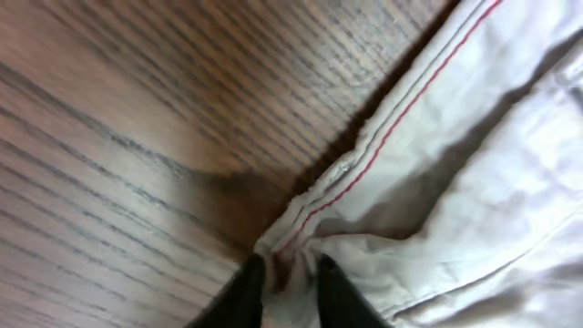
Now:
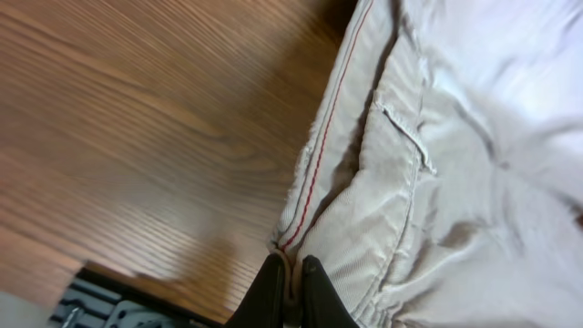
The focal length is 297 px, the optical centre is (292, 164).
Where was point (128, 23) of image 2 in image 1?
out of view
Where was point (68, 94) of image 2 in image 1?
out of view
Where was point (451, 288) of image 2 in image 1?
out of view
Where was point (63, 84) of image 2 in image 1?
out of view
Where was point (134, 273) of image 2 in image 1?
out of view
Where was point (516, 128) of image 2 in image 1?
out of view
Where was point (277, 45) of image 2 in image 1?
out of view
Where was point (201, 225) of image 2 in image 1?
out of view
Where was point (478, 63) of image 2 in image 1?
out of view
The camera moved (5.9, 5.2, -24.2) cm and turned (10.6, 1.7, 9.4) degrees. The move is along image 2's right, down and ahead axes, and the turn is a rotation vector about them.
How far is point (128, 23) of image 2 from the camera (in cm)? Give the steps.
In image 1: out of view, so can't triangulate
Depth ~ 28.7 cm
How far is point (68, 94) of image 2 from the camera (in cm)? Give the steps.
In image 1: out of view, so can't triangulate
Depth ~ 28.9 cm
